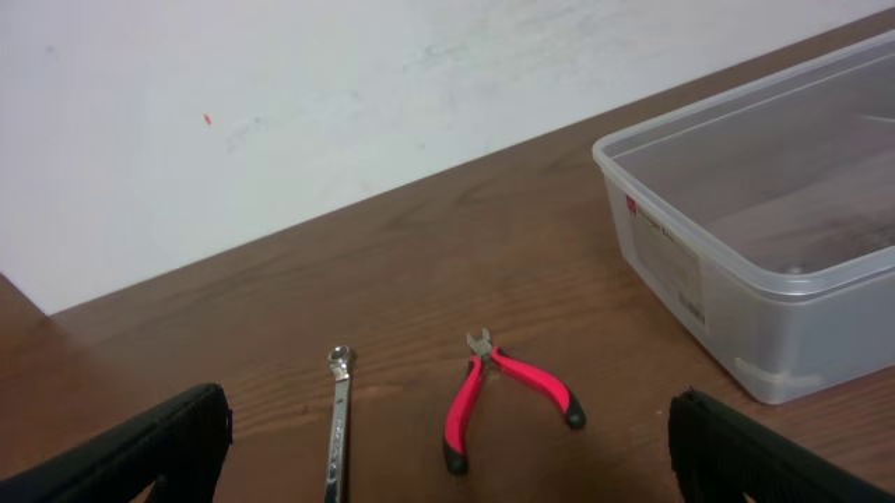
Relative to the container @ (750, 179), is the camera's pointing error a rightward one?
No.
Relative to the container @ (750, 179), is steering to the left a move away from or toward it?
Away from.
